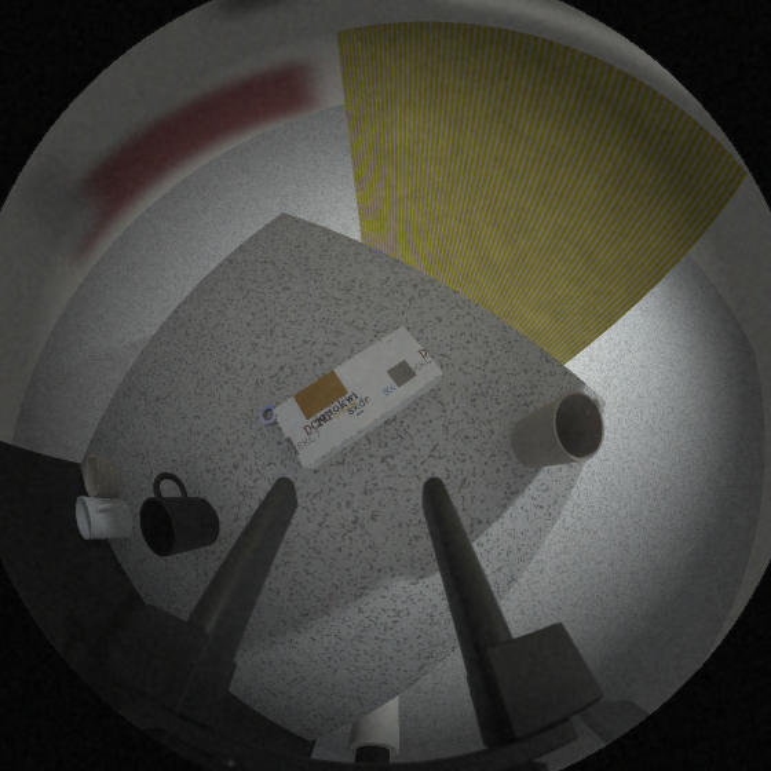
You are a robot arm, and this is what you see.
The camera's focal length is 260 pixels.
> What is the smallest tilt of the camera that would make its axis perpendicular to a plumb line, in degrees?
70
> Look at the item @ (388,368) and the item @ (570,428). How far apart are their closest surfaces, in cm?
12.3
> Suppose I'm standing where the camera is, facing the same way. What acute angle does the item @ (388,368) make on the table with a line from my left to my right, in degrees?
35
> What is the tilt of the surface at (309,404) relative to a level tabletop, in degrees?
0
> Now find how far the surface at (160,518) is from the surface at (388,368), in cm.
39.1
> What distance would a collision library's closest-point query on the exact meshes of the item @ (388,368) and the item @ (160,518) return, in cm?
17.2
